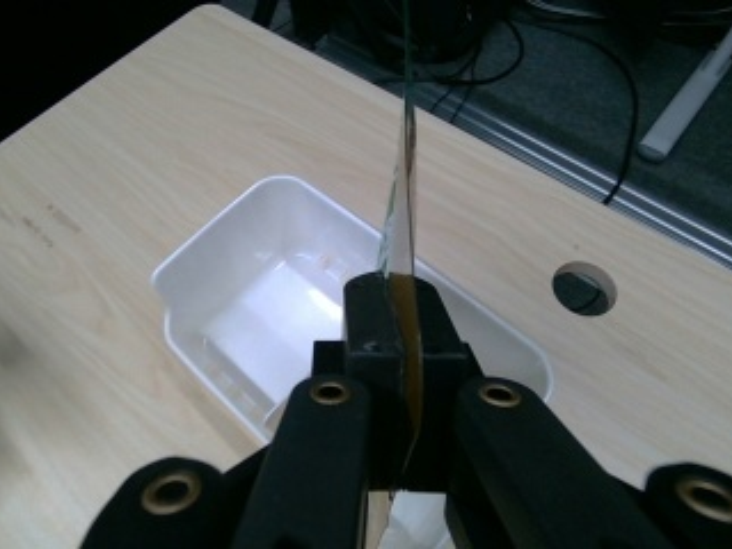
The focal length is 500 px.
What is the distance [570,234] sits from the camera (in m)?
0.43

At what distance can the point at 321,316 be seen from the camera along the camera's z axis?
39.7 centimetres

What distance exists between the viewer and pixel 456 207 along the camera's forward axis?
448 millimetres

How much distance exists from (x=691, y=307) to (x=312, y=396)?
0.42m

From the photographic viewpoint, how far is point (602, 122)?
1.41m

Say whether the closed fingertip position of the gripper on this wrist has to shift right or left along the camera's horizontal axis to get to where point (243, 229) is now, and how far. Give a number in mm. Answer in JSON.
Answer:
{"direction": "left", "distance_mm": 93}

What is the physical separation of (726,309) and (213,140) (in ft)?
1.54

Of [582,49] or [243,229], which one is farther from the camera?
[582,49]

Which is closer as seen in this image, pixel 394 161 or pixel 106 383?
pixel 106 383

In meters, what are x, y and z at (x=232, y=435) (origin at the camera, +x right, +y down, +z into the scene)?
(-0.098, 0.118, 0.356)

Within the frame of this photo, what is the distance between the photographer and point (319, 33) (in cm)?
156.0

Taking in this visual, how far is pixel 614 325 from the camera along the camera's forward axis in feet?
1.28

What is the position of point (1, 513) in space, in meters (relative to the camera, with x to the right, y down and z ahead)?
(-0.259, 0.170, 0.335)

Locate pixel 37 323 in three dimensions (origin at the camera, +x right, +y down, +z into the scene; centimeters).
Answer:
(-27.9, 4.2, 40.4)

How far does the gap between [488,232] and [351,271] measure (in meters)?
0.13

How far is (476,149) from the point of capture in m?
0.48

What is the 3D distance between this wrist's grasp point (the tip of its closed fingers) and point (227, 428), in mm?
288

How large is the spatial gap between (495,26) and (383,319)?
1.77 meters

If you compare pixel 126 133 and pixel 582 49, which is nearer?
pixel 126 133

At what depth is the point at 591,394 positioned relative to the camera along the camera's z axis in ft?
1.20

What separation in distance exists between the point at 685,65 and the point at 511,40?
49.8 centimetres

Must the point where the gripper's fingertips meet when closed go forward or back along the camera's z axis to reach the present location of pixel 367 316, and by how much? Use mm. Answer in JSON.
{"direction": "back", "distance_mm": 22}

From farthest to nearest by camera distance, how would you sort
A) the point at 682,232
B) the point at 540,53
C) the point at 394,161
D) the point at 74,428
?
1. the point at 540,53
2. the point at 682,232
3. the point at 394,161
4. the point at 74,428

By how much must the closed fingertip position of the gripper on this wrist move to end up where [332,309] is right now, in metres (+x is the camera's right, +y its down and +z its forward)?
(-0.029, 0.022, 0.287)

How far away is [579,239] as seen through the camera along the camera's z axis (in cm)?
42.8

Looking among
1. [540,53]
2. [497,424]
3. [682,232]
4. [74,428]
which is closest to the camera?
[497,424]
